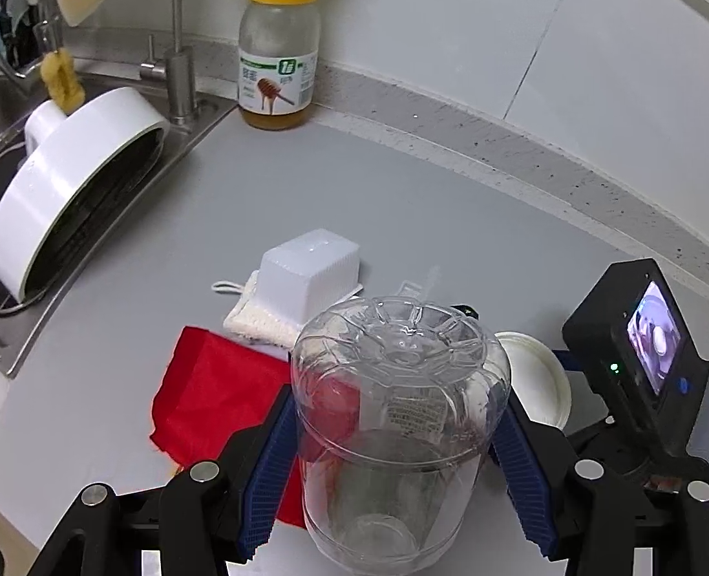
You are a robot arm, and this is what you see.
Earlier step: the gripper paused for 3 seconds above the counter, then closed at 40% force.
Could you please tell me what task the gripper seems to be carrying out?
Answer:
It seems to be picking up or moving a clear plastic jar over the counter.
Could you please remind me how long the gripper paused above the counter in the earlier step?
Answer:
The gripper paused for 3 seconds above the counter.
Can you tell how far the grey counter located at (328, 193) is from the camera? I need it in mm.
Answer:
383 mm
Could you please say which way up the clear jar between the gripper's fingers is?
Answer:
Upside down
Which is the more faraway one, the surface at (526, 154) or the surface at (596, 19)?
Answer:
the surface at (526, 154)
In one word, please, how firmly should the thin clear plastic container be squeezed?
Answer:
Gently
